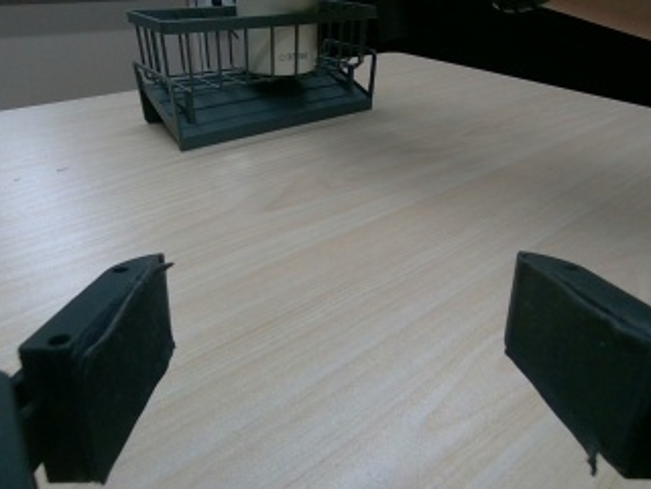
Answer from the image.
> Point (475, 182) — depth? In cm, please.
36.7 cm or so.
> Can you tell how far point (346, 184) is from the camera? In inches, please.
Somewhere near 13.8 in.
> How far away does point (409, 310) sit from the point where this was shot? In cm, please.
22.8 cm.
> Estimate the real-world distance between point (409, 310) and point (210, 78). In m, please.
Close to 0.376 m.
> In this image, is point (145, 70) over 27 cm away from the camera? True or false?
True.
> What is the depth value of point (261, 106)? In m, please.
Depth: 0.449 m.
